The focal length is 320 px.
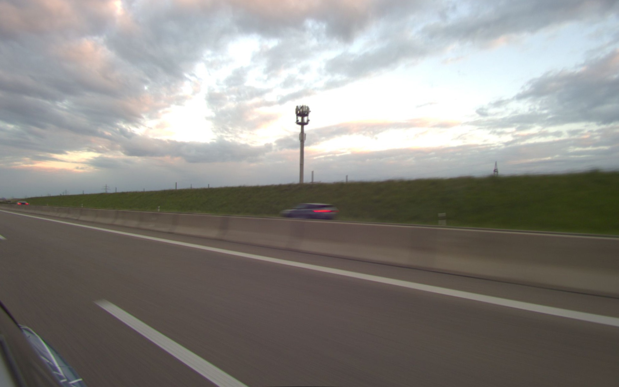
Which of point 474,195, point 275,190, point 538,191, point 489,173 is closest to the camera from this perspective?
point 538,191

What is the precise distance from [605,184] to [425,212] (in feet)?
40.2

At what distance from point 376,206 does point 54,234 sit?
25.5 metres

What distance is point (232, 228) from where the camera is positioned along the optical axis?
10722mm

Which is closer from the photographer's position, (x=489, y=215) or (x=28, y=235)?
(x=28, y=235)

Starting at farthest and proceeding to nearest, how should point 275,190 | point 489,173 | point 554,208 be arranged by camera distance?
1. point 275,190
2. point 489,173
3. point 554,208

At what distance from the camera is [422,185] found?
3273 cm

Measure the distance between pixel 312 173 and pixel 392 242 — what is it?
6097cm

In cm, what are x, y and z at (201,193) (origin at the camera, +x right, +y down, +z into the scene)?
(-1935, 11, 6053)

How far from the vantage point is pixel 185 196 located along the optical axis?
63315mm

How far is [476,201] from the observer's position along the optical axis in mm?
26656

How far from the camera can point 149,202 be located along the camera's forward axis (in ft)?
232

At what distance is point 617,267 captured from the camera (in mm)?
4601

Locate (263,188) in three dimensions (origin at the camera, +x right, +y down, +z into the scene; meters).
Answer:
(-6.36, -0.58, 49.80)

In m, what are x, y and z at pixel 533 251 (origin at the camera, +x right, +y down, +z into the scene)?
(3.72, 0.94, 5.24)

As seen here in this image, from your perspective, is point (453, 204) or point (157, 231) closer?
point (157, 231)

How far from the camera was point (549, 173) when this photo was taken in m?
26.6

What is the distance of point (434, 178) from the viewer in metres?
33.1

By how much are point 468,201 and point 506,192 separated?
114 inches

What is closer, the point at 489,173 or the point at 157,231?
the point at 157,231

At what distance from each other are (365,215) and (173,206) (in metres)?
48.3

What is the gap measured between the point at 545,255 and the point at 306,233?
200 inches

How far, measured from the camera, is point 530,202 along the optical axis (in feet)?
79.3
